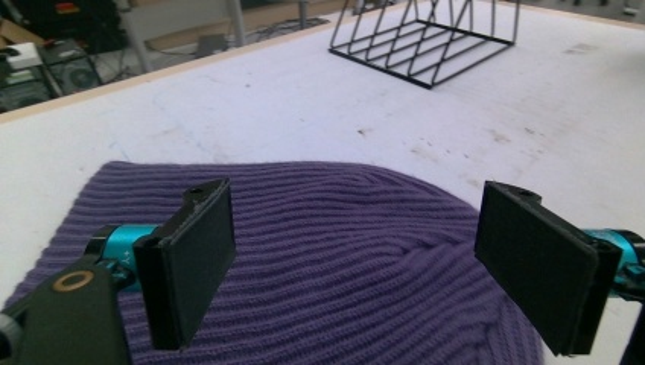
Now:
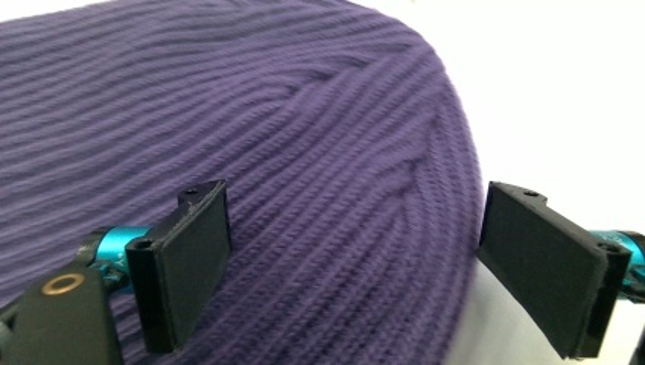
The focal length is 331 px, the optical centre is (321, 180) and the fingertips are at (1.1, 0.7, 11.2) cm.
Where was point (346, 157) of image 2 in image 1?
[436, 308]
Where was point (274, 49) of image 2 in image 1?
[393, 217]
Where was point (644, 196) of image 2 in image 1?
out of view
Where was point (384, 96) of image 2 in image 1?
[469, 270]
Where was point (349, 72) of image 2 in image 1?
[445, 246]
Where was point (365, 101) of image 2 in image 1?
[455, 270]
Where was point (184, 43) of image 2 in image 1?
[335, 201]
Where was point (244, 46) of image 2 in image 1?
[373, 211]
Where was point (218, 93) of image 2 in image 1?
[354, 241]
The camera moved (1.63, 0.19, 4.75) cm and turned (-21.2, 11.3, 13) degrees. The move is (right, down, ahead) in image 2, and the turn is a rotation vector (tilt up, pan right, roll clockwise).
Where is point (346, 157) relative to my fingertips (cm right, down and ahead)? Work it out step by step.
Match in image 1: (436, 308)
Lens distortion: small, but there's too little parallax to triangulate reliably
Estimated depth ≈ 10.2 cm
Right of the camera = (x - centre x) · depth / focal length = (346 - 321) · 10.2 / 331 = 0.8 cm
Down from the camera = (y - centre y) · depth / focal length = (157 - 180) · 10.2 / 331 = -0.7 cm
From the fingertips = (right, down, depth) - fingertips = (0.8, -0.7, 10.2) - (1.1, 0.7, 11.2) = (-0.3, -1.4, -1.0) cm
Would the fingertips close on that exact spot? maybe
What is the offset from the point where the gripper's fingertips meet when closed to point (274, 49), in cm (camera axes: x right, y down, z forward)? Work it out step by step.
Match in image 1: (393, 217)
Lens distortion: small
Without the rotation = (393, 217) rotated by (21.2, -11.3, -13) degrees = (320, 84)
Shift in x = 320 - 274 = 46 px
Pixels from centre = 320 - 321 = -1 px
Depth = (focal length · move right - pixels from centre · move ahead) / shift = (331 · 1.63 - (-1) · 4.75) / 46 = (539.53 - (-4.75)) / 46 = 544.28 / 46 = 11.8 cm
Right of the camera = (x - centre x) · depth / focal length = (274 - 321) · 11.8 / 331 = -1.7 cm
Down from the camera = (y - centre y) · depth / focal length = (49 - 180) · 11.8 / 331 = -4.7 cm
From the fingertips = (right, down, depth) - fingertips = (-1.7, -4.7, 11.8) - (1.1, 0.7, 11.2) = (-2.8, -5.4, 0.6) cm
Would the fingertips close on that exact spot? no
